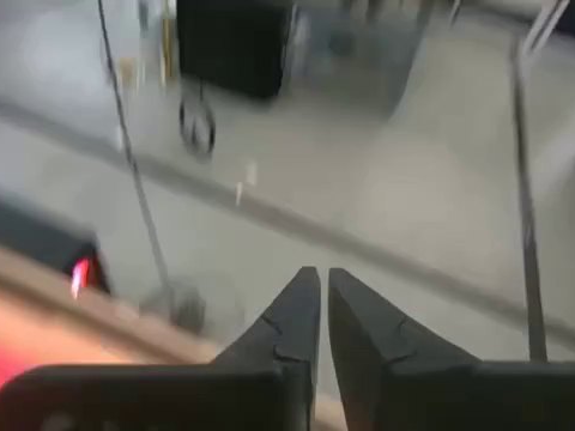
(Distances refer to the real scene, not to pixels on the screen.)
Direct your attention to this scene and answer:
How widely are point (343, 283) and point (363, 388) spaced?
0.083ft

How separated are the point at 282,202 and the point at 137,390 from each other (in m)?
1.778

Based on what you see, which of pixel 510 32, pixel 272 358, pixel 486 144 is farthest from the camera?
pixel 510 32

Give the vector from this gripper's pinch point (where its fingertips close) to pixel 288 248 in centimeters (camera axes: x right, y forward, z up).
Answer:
(-0.9, 152.4, -11.9)

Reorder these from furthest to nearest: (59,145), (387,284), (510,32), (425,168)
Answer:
(510,32), (425,168), (59,145), (387,284)

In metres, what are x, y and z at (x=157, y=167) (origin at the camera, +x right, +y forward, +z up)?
(-0.609, 1.827, 0.227)

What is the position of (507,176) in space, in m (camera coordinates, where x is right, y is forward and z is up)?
(1.313, 2.293, 0.232)

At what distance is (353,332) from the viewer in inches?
3.15

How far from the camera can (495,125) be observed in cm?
268.6

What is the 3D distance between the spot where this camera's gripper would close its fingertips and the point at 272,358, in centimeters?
5.2

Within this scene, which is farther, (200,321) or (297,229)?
(297,229)

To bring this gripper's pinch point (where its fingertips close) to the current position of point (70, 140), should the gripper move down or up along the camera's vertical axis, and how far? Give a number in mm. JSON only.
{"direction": "up", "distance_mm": 376}

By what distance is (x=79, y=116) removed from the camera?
6.516 ft

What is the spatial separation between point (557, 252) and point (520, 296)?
0.507 metres

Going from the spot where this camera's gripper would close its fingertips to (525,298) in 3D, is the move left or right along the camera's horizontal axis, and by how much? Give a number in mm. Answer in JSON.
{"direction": "right", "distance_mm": 1041}

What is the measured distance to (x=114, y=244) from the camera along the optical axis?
1495 millimetres

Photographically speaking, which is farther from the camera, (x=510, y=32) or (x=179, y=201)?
(x=510, y=32)

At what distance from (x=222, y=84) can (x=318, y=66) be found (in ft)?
2.368

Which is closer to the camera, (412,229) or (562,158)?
(412,229)

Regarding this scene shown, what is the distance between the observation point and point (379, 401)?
0.220 feet

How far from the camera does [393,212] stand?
190.3 centimetres

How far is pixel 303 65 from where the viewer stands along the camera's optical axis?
2550 millimetres

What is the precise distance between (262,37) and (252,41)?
6.4 cm

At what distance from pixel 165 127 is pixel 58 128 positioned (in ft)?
1.664

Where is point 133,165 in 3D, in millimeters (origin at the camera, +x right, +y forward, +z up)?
(-714, 1809, 231)

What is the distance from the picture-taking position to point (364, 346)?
0.074 metres

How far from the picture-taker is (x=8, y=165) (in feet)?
5.534
